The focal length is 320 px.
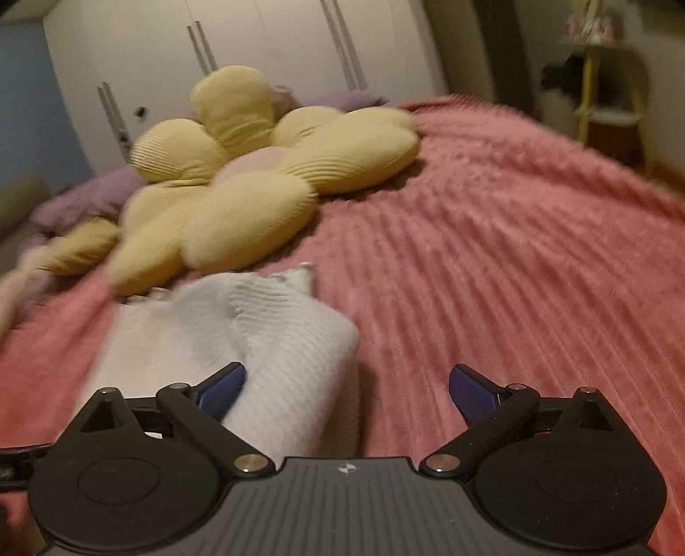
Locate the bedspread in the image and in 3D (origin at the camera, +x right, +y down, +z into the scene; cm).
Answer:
(517, 279), at (9.9, 0.0, 16.6)

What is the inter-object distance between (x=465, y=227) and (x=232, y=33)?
201.0 centimetres

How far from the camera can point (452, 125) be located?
47.8cm

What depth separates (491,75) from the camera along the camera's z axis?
2.823 metres

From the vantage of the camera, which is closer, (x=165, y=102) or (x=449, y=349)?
(x=449, y=349)

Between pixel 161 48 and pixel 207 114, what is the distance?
174.6cm

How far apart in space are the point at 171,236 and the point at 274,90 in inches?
15.58

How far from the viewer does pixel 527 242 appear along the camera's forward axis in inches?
7.25

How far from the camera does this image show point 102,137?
173.6cm

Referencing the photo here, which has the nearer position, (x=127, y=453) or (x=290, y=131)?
(x=127, y=453)

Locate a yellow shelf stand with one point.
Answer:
[615,118]

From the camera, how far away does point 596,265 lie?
149 millimetres

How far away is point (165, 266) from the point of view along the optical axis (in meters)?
0.339

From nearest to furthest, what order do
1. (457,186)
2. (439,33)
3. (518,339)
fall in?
1. (518,339)
2. (457,186)
3. (439,33)

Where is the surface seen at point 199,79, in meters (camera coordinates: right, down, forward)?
(-0.885, -1.231, 1.598)

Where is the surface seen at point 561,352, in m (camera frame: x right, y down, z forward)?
(0.100, 0.033, 0.122)

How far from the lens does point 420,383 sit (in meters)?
0.138

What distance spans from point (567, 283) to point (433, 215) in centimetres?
12.3

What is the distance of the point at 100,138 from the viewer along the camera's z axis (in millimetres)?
1737
